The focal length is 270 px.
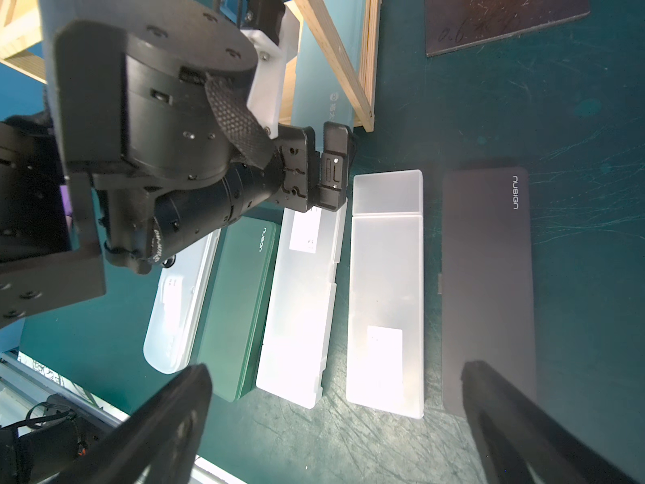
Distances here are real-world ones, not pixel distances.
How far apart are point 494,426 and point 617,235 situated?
9.40 inches

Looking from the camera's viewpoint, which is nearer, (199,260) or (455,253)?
(455,253)

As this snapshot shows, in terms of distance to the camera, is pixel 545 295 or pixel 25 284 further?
pixel 545 295

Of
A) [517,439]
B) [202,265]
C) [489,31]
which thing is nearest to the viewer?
[517,439]

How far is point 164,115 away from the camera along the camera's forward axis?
110mm

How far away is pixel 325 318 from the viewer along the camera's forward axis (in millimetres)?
291

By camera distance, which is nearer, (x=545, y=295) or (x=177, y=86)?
(x=177, y=86)

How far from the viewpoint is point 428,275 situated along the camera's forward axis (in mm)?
272

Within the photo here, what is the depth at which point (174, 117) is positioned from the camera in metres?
0.11

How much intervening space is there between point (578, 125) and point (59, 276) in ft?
1.25

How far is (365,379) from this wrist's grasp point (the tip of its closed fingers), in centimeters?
18.6

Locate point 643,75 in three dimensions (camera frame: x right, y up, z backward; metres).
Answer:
(0.276, 0.133, -0.220)

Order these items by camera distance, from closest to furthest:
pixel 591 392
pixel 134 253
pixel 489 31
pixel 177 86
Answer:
pixel 177 86, pixel 134 253, pixel 591 392, pixel 489 31

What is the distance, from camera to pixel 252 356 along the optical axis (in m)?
0.33

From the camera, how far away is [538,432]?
2.54 inches

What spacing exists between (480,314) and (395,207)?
4.62 inches

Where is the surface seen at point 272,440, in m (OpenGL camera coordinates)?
(-0.056, -0.210, -0.318)

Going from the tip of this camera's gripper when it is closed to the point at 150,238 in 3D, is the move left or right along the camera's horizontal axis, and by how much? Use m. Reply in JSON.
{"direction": "left", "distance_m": 0.094}

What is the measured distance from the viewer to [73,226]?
13.1 centimetres

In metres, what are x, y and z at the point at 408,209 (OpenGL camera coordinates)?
(0.086, 0.031, -0.267)

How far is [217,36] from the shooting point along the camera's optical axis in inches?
4.52

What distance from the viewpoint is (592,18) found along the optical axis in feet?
0.78

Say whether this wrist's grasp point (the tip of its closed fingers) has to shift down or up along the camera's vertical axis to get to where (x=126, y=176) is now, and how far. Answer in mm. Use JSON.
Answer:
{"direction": "up", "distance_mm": 74}

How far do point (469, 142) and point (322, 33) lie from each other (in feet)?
0.58

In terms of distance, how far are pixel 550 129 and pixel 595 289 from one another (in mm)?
137

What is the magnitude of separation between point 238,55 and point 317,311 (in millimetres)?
231

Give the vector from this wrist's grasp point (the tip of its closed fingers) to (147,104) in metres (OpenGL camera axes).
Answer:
(-0.072, 0.098, -0.010)
